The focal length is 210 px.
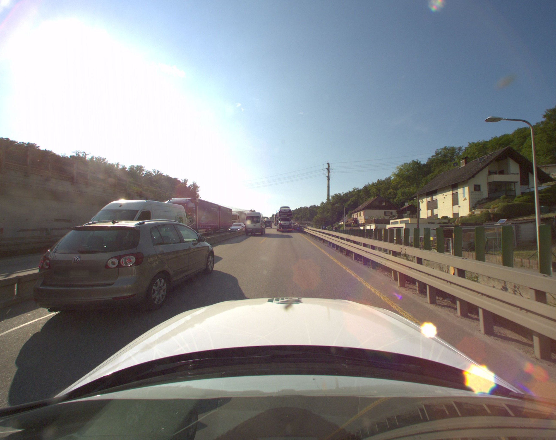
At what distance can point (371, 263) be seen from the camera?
667 cm

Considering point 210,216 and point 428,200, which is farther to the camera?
point 428,200

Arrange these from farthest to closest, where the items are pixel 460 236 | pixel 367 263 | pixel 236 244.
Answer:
pixel 236 244 > pixel 367 263 > pixel 460 236

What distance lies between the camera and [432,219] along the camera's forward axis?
32123 mm

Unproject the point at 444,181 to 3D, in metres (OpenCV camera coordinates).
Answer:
(29.44, -6.66, 37.54)

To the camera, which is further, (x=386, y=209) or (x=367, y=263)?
(x=386, y=209)

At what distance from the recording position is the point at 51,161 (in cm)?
1360

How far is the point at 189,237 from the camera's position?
5161mm

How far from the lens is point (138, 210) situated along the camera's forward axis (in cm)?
902

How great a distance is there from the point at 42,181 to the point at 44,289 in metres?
16.9

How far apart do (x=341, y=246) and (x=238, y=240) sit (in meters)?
10.0

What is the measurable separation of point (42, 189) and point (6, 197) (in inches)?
61.0

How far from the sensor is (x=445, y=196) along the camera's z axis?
119 ft

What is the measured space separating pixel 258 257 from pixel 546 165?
65133mm

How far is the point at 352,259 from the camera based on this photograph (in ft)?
26.7

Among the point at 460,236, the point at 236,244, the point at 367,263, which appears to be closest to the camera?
the point at 460,236

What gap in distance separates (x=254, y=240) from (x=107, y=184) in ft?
45.5

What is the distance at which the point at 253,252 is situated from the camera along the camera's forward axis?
1046 centimetres

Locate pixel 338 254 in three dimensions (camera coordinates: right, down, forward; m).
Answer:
(2.54, 1.60, 9.35)

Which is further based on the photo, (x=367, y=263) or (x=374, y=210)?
(x=374, y=210)

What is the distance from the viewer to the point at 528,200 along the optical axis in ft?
84.9

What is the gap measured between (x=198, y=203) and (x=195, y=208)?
55cm

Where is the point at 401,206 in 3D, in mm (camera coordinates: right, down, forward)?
(38330, -3922, 66842)
